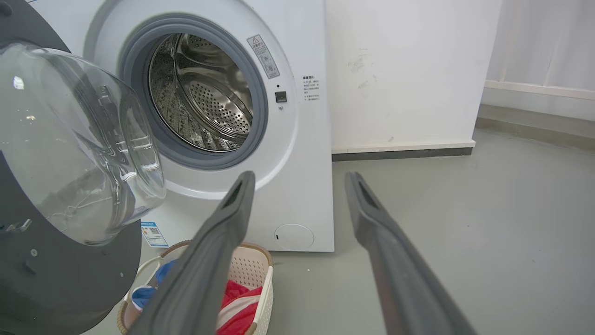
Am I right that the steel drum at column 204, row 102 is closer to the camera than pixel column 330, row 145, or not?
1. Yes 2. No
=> 2
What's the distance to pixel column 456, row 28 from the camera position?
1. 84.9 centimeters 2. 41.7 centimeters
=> 1
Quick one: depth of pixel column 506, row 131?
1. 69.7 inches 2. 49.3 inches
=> 2
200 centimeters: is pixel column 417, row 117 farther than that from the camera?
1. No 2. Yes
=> 1
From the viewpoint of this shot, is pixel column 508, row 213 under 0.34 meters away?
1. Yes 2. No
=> 2
